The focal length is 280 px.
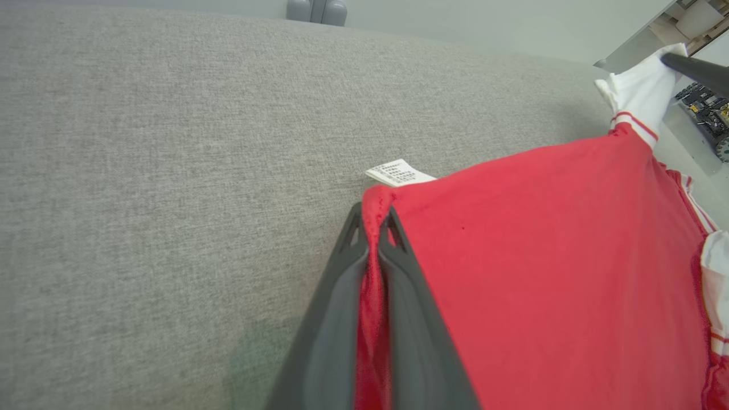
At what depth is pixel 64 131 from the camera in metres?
0.12

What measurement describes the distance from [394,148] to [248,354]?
135 millimetres

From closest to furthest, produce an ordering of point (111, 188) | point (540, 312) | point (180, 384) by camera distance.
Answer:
1. point (180, 384)
2. point (111, 188)
3. point (540, 312)

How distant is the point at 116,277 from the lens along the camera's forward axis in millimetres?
103

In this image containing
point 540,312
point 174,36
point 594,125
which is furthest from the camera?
point 594,125

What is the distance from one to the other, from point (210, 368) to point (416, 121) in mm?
181

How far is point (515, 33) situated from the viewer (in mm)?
693

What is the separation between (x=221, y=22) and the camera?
0.634 ft

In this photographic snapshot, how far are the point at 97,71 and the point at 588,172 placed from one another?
1.086 ft

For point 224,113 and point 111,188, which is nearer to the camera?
point 111,188

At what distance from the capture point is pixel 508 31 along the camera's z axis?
0.68 m

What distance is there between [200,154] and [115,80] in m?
0.07

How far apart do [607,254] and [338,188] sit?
189mm

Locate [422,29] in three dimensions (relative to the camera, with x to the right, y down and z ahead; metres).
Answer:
(0.126, -0.362, 0.597)

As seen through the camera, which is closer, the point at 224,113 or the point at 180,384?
the point at 180,384

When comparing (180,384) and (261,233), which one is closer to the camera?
(180,384)

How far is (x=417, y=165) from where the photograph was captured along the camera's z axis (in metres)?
0.18

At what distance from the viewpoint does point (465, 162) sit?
195 mm

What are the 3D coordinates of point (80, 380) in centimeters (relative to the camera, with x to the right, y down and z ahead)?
(-9.5, 6.2, 8.6)

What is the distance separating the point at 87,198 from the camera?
0.11m

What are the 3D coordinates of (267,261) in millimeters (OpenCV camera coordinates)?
(-43, 29, 123)

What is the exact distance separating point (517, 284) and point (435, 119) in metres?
0.12

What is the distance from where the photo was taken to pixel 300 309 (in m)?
0.12
